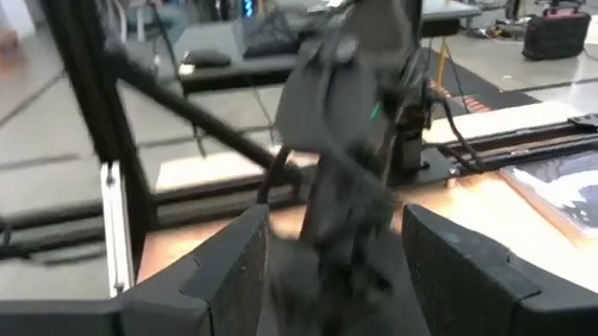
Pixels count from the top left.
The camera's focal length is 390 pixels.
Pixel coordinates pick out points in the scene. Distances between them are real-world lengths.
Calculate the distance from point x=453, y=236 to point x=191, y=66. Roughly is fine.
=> Point x=191, y=66 lies at a distance from point x=453, y=236 of about 88 centimetres.
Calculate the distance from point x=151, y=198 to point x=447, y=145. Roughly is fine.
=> Point x=447, y=145 lies at a distance from point x=151, y=198 of about 43 centimetres.
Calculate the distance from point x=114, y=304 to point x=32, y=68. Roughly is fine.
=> Point x=32, y=68 lies at a distance from point x=114, y=304 of about 533 centimetres.
